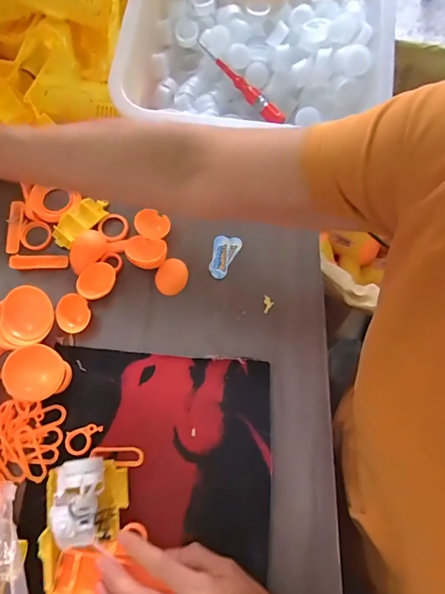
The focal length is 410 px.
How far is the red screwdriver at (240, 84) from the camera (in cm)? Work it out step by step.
Edge pixels: (198, 41), (280, 124)
Actual size across the view ≈ 14.3 cm
Size in pixels = √((280 − 198)² + (124 − 41)²) = 117 px
Depth = focal length × actual size / size in pixels = 410 × 14.3 / 117 = 50.1 cm
